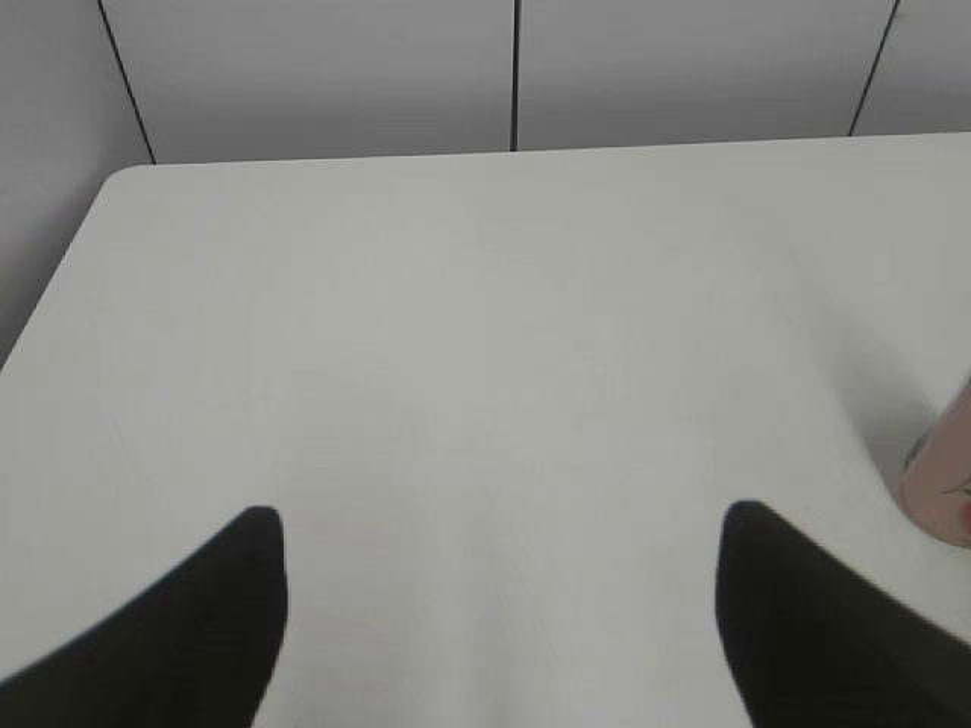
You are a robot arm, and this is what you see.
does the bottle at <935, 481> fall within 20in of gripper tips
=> Yes
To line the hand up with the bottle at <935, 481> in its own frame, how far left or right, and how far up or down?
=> 8.3in right / 4.6in down
